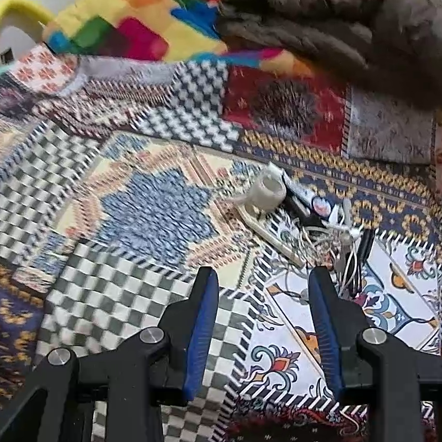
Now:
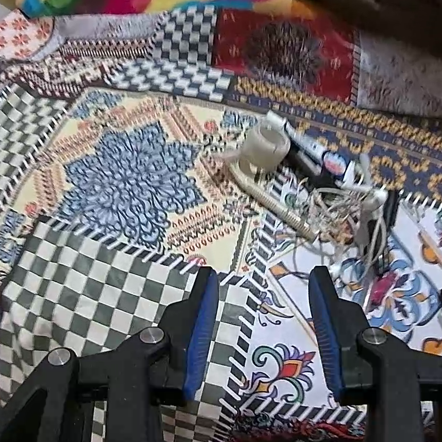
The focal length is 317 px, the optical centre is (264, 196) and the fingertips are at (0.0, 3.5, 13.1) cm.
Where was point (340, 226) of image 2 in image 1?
[323, 257]
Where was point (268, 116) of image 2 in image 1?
[269, 166]
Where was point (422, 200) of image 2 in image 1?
[395, 237]
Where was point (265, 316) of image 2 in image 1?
[262, 323]
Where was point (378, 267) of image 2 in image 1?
[352, 289]
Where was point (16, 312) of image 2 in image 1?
[59, 314]
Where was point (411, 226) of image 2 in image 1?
[384, 258]
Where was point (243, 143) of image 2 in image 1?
[249, 189]
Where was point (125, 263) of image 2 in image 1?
[153, 279]
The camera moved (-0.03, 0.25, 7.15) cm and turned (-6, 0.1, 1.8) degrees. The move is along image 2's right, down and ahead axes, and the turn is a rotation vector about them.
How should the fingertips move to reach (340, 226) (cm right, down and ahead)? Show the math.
Same point in image 1: (323, 257)
Lens distortion: small
Without the rotation = (323, 257) rotated by (6, -0.1, -1.8) degrees = (323, 221)
Shift in x = 323 - 340 = -17 px
Pixels from centre = 323 - 264 = 59 px
Depth = (focal length * move right - pixels from centre * move ahead) / shift = (317 * (-0.03) - 59 * 7.15) / (-17) = (-9.51 - 421.85) / (-17) = -431.36 / (-17) = 25.4 cm
Right of the camera = (x - centre x) * depth / focal length = (340 - 264) * 25.4 / 317 = 6.1 cm
Down from the camera = (y - centre y) * depth / focal length = (226 - 196) * 25.4 / 317 = 2.4 cm
From the fingertips = (right, down, depth) - fingertips = (6.1, 2.4, 25.4) - (0.0, 3.5, 13.1) = (6.1, -1.1, 12.3) cm
Would closing now pinch that exact spot? no
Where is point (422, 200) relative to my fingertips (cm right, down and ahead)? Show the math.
Same point in image 1: (395, 237)
Lens distortion: too large to triangulate
Depth: about 28.9 cm
Right of the camera: about 15.7 cm
Down from the camera: about 0.4 cm
From the fingertips = (right, down, depth) - fingertips = (15.7, 0.4, 28.9) - (0.0, 3.5, 13.1) = (15.7, -3.1, 15.8) cm
Would closing now pinch that exact spot? no
